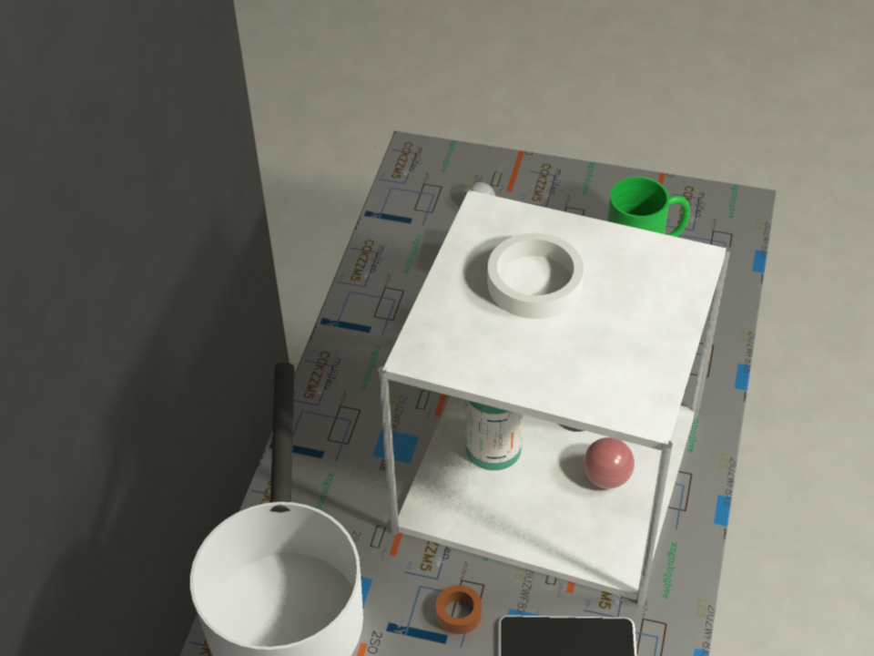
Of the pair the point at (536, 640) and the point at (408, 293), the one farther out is the point at (408, 293).
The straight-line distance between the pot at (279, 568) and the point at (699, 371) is 51 cm.
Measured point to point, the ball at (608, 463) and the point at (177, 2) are 76 cm apart.
